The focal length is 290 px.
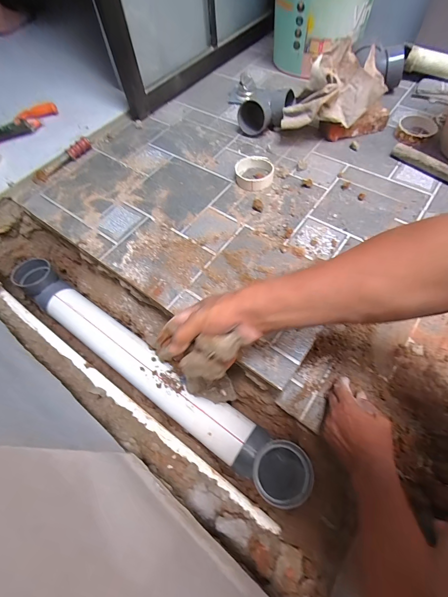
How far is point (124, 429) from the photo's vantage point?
1.651 feet

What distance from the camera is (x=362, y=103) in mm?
684

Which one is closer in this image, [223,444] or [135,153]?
[223,444]

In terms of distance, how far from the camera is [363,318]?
1.066ft

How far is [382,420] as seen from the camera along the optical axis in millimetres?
442

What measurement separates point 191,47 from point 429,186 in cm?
84.7

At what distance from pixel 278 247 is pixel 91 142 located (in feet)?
2.08

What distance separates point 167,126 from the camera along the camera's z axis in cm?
83.1

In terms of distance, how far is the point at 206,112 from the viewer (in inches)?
33.36

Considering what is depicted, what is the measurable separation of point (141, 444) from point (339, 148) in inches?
31.65

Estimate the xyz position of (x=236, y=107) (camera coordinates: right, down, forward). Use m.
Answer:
(0.037, -0.551, 0.829)

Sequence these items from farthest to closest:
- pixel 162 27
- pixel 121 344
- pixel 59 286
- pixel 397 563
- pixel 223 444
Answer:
pixel 162 27 → pixel 59 286 → pixel 121 344 → pixel 223 444 → pixel 397 563

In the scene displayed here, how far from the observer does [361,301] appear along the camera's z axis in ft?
1.04

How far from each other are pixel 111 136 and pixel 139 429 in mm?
787

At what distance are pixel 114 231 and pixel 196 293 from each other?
0.26 meters

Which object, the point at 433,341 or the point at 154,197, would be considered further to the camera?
the point at 154,197

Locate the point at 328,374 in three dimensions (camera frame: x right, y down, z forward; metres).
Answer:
(0.199, 0.145, 0.546)

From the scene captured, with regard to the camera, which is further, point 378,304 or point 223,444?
point 223,444

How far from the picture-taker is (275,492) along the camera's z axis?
0.48 metres

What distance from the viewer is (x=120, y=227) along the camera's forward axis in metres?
0.66

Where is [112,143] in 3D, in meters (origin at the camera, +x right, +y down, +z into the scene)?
(-0.316, -0.437, 0.812)

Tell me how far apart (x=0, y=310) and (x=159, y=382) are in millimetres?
392

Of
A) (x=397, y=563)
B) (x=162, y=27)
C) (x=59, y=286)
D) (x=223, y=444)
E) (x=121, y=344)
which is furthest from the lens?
(x=162, y=27)
